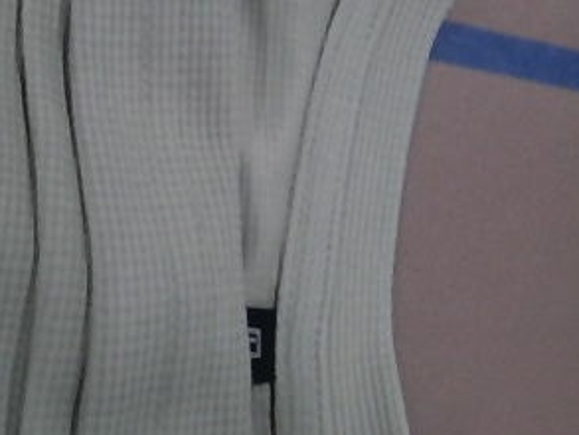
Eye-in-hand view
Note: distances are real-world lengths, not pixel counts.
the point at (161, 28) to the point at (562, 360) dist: 11.7 cm
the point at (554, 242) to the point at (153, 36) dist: 10.4 cm
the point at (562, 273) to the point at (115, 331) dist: 10.7 cm
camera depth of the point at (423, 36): 20.3 cm
